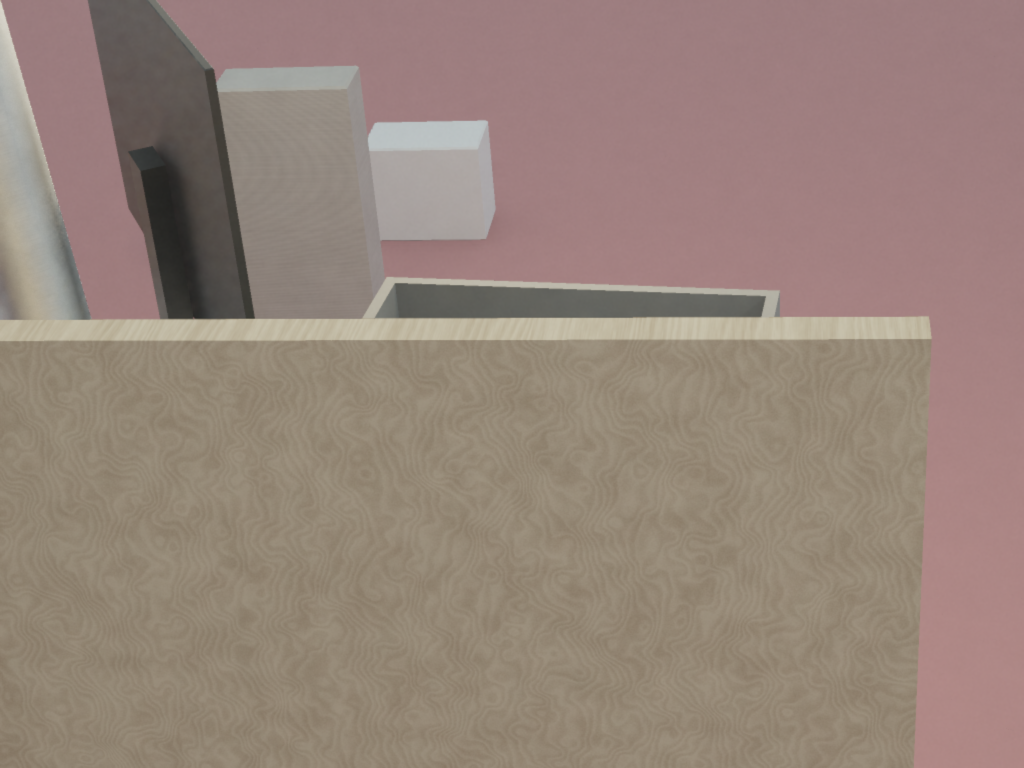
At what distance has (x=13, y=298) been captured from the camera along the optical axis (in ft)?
5.123

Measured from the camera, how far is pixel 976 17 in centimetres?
466.2

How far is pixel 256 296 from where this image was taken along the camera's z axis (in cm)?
315.4

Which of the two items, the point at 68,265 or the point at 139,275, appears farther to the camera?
the point at 139,275

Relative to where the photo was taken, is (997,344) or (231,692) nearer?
(231,692)

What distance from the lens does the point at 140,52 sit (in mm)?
1786

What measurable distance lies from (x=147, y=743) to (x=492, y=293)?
38.07 inches

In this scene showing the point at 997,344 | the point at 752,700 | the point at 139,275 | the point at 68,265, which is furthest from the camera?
the point at 139,275

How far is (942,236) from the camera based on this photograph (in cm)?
364.2

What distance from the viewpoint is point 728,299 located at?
1838 millimetres

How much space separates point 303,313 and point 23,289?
5.257 ft

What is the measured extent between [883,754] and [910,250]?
9.109ft

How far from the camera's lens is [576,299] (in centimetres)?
187.5

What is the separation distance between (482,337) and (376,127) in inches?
119.01

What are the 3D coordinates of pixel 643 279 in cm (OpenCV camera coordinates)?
(25.0, -19.9, 358.1)

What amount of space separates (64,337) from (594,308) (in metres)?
1.053

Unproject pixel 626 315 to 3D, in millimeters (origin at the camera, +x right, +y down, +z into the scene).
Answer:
(114, -68, 1872)

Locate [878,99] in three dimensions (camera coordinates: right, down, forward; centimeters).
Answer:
(83.0, -64.4, 425.7)

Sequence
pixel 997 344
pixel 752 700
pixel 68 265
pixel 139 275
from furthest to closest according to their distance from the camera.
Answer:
pixel 139 275, pixel 997 344, pixel 68 265, pixel 752 700

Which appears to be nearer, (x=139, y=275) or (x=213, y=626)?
(x=213, y=626)

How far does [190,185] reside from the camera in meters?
1.717

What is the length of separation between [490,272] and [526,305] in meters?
1.771

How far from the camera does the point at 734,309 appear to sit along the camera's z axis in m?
1.842
